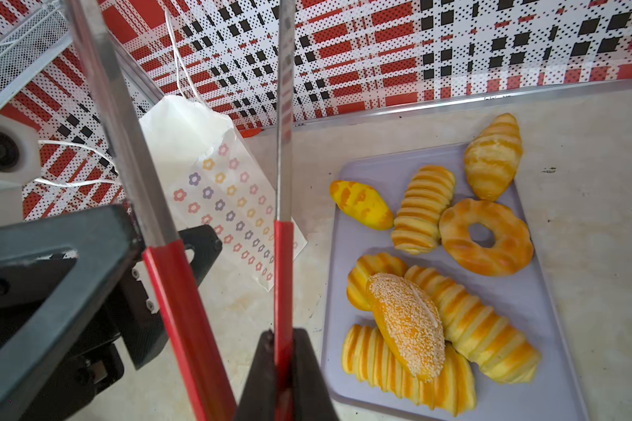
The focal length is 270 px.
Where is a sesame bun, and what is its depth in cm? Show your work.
Location: (405, 325)
Opposite edges: (385, 337), (436, 310)
Apparent span = √((436 − 385)² + (337 − 310)²) = 58 px
True span ≈ 6.2 cm
Distance from the camera = focal length × true span ÷ apparent span = 270 × 6.2 ÷ 58 = 28.9 cm
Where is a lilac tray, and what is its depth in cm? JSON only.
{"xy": [544, 405], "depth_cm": 27.4}
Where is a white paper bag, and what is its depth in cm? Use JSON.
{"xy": [211, 163], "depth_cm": 31.1}
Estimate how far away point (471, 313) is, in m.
0.301
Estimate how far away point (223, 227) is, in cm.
35.8
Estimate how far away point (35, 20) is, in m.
0.551
